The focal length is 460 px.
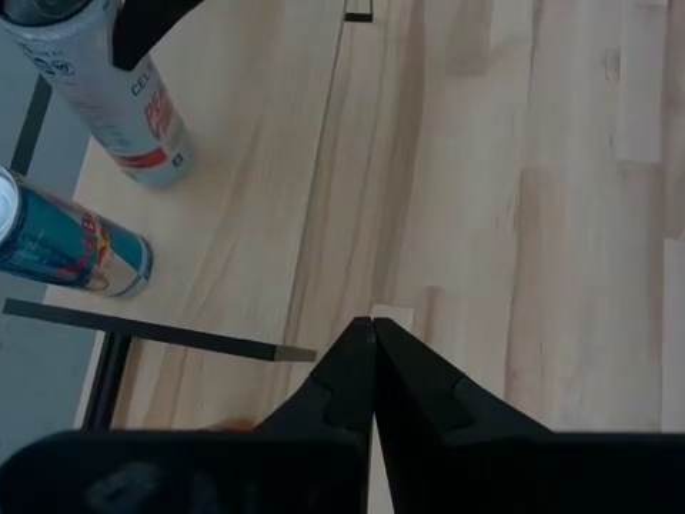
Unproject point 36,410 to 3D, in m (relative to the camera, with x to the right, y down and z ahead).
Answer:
(-0.915, 0.458, 1.344)

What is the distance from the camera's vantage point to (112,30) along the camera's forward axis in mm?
236

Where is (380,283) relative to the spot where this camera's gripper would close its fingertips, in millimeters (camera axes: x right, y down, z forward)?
(30, 7, 368)

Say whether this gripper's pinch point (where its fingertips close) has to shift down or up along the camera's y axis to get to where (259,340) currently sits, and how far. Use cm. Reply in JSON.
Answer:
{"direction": "down", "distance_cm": 3.9}

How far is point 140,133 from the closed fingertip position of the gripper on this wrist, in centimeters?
25.3

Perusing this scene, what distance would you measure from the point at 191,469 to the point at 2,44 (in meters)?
2.214

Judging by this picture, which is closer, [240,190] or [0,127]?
[240,190]

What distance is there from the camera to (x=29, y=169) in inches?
60.77

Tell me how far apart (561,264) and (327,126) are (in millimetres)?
289

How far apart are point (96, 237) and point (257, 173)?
12.8 cm

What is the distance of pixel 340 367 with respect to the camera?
3.02 inches

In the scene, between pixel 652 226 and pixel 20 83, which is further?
pixel 20 83

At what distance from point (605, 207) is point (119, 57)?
1.480 feet

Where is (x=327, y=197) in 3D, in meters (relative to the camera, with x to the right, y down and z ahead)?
(-0.017, -0.064, 0.505)

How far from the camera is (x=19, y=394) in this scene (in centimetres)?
135.9

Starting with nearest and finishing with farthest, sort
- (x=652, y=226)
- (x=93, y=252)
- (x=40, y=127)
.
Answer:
1. (x=93, y=252)
2. (x=652, y=226)
3. (x=40, y=127)

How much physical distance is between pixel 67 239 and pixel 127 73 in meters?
0.099

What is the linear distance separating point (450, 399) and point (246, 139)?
33.5 centimetres

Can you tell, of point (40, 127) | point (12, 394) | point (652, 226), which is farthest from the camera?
point (40, 127)

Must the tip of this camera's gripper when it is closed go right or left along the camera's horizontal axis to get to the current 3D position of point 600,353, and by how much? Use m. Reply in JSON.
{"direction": "right", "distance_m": 0.236}

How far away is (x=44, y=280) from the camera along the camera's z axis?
26.6 cm

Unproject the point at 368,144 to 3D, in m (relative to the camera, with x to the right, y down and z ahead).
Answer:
(0.029, -0.124, 0.515)

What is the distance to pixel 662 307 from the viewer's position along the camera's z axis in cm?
44.3

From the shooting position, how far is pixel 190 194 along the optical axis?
36.0 centimetres

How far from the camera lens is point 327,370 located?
76 millimetres

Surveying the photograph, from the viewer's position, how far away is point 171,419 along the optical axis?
467 mm

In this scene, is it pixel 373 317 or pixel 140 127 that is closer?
pixel 140 127
